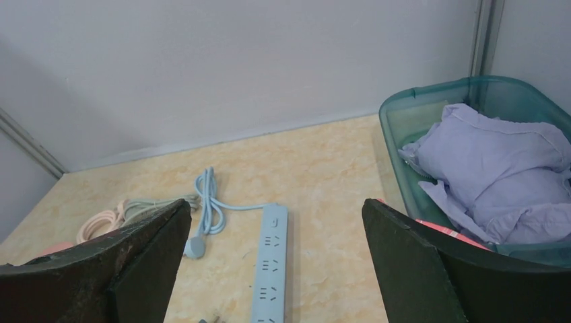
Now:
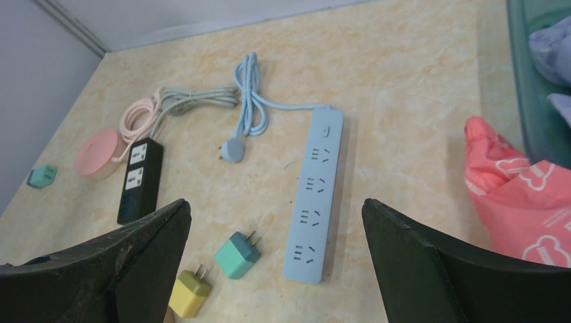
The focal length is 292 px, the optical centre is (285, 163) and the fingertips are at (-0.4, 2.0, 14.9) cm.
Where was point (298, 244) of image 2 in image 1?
[260, 319]
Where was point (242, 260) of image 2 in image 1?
out of view
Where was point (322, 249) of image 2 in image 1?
[280, 321]
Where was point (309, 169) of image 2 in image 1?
[263, 253]
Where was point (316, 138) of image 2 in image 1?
[267, 228]
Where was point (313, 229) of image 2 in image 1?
[271, 303]
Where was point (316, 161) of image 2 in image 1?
[268, 246]
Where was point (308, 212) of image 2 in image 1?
[265, 289]
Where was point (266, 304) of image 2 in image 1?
out of view
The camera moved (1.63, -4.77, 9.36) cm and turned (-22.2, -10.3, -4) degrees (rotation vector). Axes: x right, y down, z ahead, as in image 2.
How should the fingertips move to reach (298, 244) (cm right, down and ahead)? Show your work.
In image 1: (260, 319)
Lens distortion: small
Corrected for the turn = (260, 319) rotated by (22.2, 10.3, 4) degrees = (307, 193)
Parallax in y = 193 − 244 = -51 px
Pixels from centre = 193 − 163 = 30 px
Depth = (focal length × move down − pixels from centre × move ahead) ÷ parallax = (292 × (-4.77) − 30 × 9.36) ÷ (-51) = (-1392.84 − 280.8) ÷ (-51) = -1673.64 ÷ (-51) = 32.8 cm
Right of the camera = (x − centre x) × depth ÷ focal length = (298 − 285) × 32.8 ÷ 292 = 1.5 cm
Down from the camera = (y − centre y) × depth ÷ focal length = (244 − 163) × 32.8 ÷ 292 = 9.1 cm
Offset = (right, down, depth) − fingertips = (1.5, 9.1, 32.8) − (-0.4, 2.0, 14.9) = (1.9, 7.1, 17.9) cm
Between the fingers? no
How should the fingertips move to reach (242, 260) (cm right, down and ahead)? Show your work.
In image 1: out of view, so can't triangulate
Depth ≈ 35.5 cm
Right of the camera = (x − centre x) × depth ÷ focal length = (242 − 285) × 35.5 ÷ 292 = -5.2 cm
Down from the camera = (y − centre y) × depth ÷ focal length = (260 − 163) × 35.5 ÷ 292 = 11.8 cm
Offset = (right, down, depth) − fingertips = (-5.2, 11.8, 35.5) − (-0.4, 2.0, 14.9) = (-4.8, 9.8, 20.6) cm
Between the fingers? no
